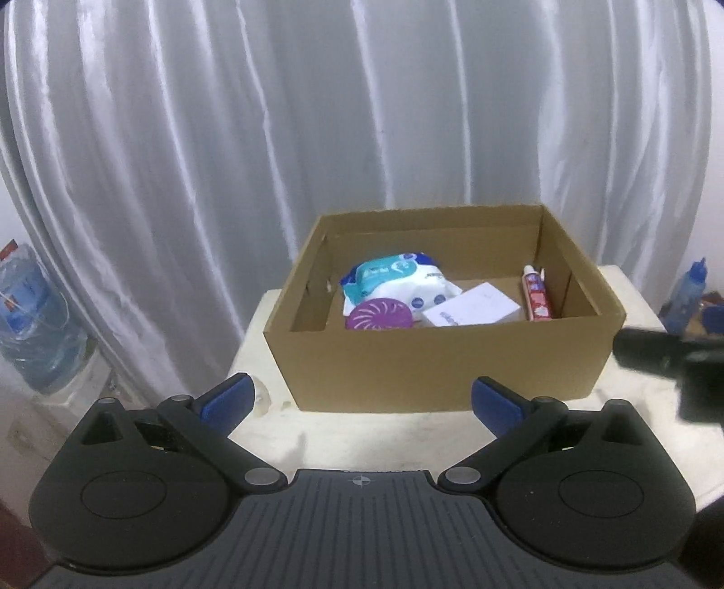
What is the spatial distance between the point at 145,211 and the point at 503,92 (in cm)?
68.5

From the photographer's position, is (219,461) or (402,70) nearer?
(219,461)

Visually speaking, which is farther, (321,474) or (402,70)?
(402,70)

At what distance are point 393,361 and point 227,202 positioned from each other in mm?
483

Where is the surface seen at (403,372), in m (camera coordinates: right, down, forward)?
(0.028, 0.057, 0.261)

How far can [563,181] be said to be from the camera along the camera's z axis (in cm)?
54.2

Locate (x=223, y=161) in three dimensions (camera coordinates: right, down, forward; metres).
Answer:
(-0.258, -0.244, 0.531)

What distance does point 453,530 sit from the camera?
0.151 ft

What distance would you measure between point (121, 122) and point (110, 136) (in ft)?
0.12

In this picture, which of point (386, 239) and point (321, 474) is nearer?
point (321, 474)

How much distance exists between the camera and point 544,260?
0.38 m

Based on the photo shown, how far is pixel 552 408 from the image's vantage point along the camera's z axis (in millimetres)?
84

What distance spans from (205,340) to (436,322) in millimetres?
636

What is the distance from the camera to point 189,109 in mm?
454

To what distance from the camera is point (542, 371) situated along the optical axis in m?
0.25

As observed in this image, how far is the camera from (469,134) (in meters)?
0.52

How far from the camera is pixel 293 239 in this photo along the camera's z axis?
0.65 m

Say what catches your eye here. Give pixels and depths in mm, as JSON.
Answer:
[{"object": "purple round air freshener", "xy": [379, 316], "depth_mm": 337}, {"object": "cardboard box", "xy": [435, 363], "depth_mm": 251}, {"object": "toothpaste tube", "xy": [536, 295], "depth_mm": 350}, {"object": "white carton", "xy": [473, 311], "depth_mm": 320}, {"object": "cream table", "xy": [376, 435], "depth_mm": 298}]
